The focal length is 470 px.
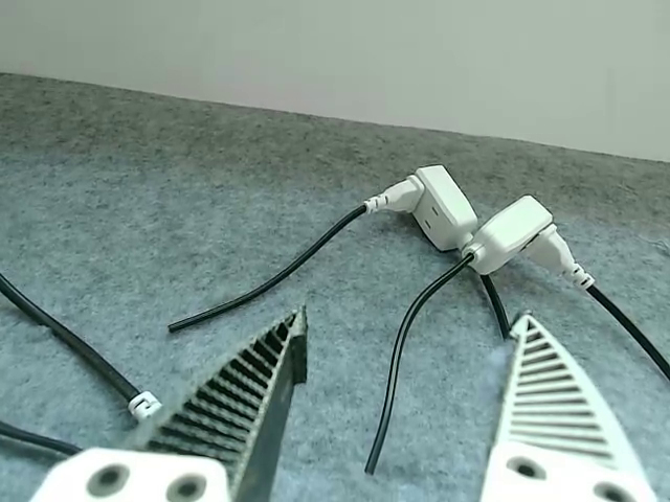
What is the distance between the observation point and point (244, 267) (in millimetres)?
253

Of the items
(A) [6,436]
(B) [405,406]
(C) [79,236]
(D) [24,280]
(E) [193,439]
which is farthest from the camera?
(C) [79,236]

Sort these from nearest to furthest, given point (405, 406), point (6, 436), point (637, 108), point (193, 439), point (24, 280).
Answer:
1. point (193, 439)
2. point (6, 436)
3. point (405, 406)
4. point (24, 280)
5. point (637, 108)

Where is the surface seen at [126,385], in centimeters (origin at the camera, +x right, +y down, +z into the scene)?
(-8.1, 5.2, 18.4)

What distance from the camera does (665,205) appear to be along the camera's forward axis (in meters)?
0.362

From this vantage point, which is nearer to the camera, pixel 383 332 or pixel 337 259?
pixel 383 332

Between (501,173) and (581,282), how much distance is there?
130 mm

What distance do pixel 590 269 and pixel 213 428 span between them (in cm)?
27.3

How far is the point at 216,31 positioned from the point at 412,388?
296mm

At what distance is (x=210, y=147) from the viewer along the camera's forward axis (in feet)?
1.100

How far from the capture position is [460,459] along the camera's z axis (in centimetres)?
18.9

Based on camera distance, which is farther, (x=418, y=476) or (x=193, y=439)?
(x=418, y=476)

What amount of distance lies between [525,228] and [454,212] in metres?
0.039

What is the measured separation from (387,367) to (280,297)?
0.211 ft

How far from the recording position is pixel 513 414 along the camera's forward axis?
99 millimetres

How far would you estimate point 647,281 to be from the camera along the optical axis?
29.1 centimetres

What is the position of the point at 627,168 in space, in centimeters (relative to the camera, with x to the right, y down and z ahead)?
(24.5, -6.9, 39.7)

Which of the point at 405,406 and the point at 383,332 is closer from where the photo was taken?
the point at 405,406

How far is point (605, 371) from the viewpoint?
0.233 meters

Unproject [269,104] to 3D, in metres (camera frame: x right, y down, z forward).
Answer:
(-0.054, -0.121, 0.391)

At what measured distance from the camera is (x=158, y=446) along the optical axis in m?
0.081

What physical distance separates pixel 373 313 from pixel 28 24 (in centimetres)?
34.2

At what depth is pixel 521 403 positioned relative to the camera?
0.331 ft
